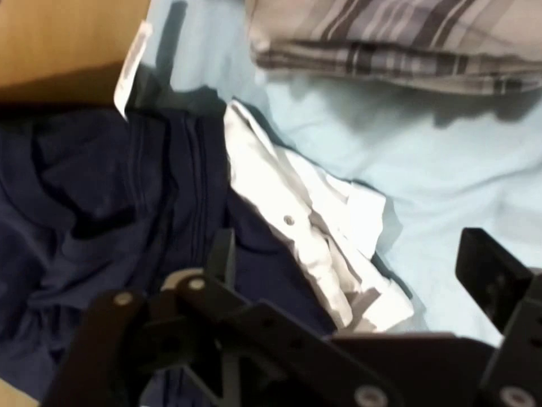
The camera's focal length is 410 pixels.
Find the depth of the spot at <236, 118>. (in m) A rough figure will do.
0.31 m
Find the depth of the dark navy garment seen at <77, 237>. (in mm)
267 mm
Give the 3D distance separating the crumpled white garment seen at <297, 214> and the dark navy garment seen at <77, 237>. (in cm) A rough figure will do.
15 cm
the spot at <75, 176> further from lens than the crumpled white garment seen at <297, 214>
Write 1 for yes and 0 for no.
0
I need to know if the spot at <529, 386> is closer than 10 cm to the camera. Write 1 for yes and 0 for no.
1
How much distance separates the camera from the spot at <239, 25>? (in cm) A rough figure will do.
29 cm
